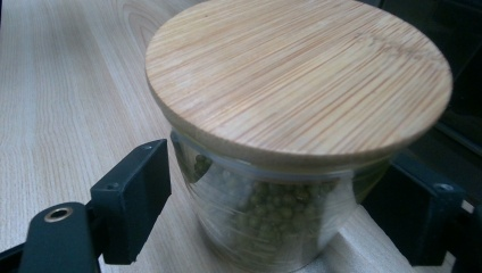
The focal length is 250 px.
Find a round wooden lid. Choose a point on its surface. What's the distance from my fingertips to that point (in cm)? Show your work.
Where the fingertips would meet: at (259, 155), depth ≈ 11.2 cm
Round wooden lid: at (301, 83), depth ≈ 6.5 cm
Forward = object depth − fingertip depth = 6.5 − 11.2 = -4.7 cm
Right of the fingertips ≈ 0.7 cm
Down from the fingertips ≈ -2.2 cm
Straight-line distance = √(forward² + right² + down²) = √((-4.7)² + 0.7² + (-2.2)²) = 5.2 cm
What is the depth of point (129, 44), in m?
0.261
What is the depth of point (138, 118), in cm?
19.3
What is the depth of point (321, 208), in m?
0.075
